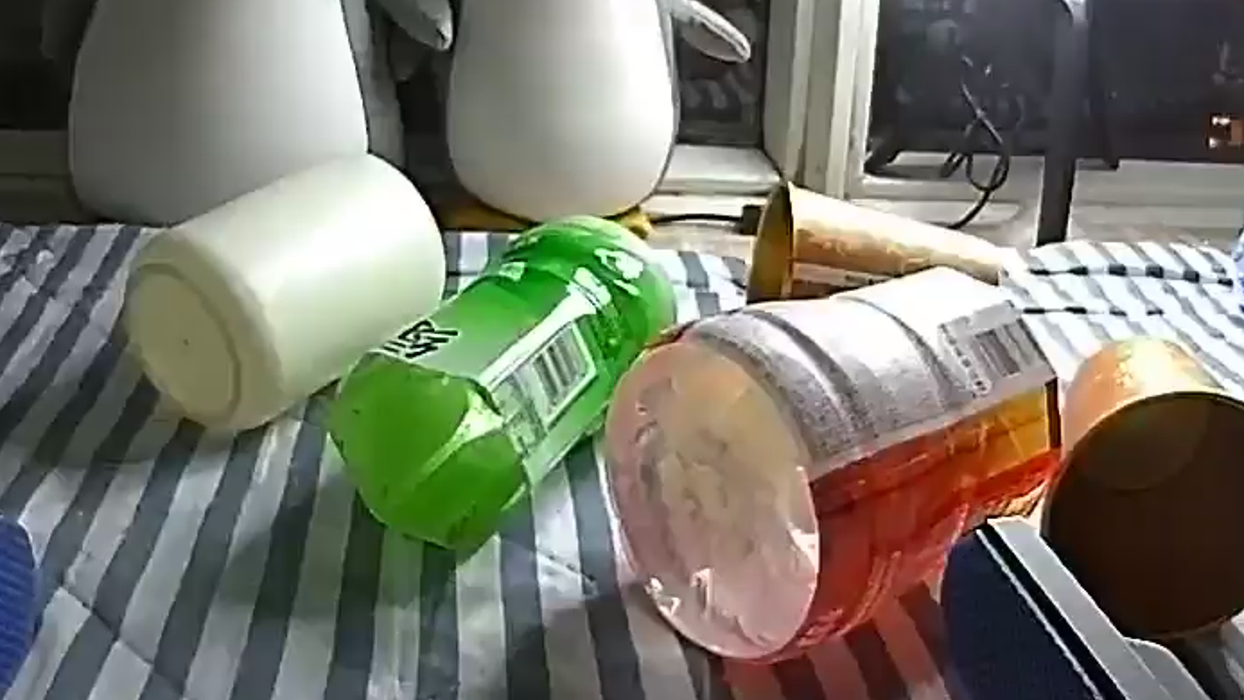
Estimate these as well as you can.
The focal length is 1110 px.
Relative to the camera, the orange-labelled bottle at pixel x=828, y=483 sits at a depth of 22 centimeters.
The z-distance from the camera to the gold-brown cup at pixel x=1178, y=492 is 26 centimeters.
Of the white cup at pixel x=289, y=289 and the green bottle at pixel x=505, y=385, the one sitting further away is the white cup.
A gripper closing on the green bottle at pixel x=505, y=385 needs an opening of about 6 centimeters.
